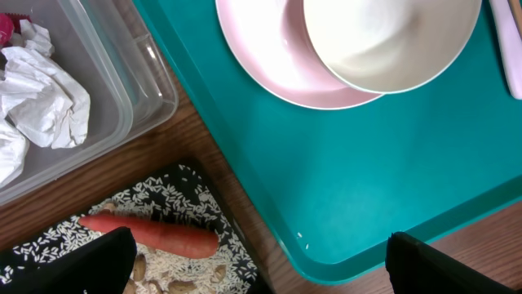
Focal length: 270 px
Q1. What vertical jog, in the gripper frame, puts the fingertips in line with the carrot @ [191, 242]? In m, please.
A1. Down by 0.114 meters

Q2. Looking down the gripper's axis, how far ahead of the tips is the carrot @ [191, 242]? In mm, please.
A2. 111 millimeters

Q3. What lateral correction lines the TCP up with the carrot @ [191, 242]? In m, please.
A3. Left by 0.065 meters

